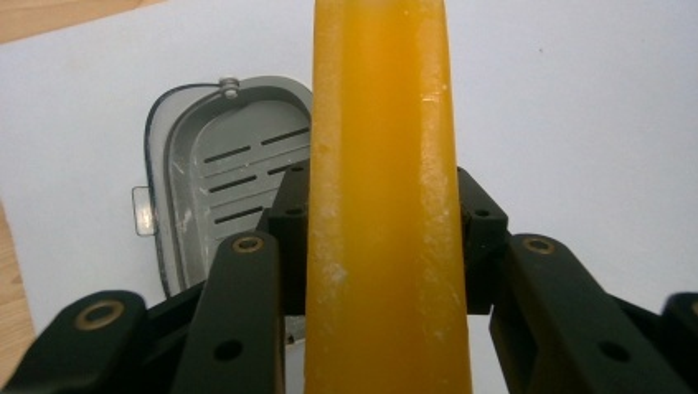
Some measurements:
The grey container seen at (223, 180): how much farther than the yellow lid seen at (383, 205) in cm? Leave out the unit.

10.4

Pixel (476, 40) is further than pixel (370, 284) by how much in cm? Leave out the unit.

19.0

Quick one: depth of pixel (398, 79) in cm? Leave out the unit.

8.0

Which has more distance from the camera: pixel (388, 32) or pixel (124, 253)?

pixel (124, 253)

